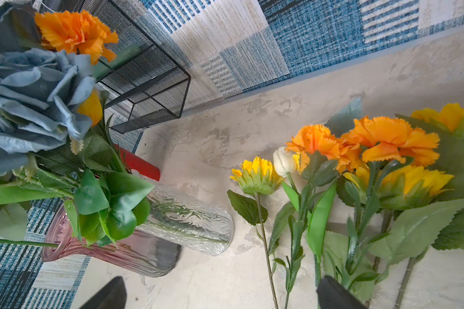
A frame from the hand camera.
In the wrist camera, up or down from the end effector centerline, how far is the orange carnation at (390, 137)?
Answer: Should be 3.2 centimetres up.
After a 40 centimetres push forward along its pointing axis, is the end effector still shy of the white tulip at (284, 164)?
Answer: no
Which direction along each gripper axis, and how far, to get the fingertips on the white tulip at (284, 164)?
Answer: It's 9.4 centimetres to the right, 4.0 centimetres down and 22.6 centimetres forward in the gripper's frame.
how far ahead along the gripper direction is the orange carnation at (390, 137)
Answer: Roughly 12.2 centimetres ahead of the tips.
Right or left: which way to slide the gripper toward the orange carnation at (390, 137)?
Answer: I'd say right.
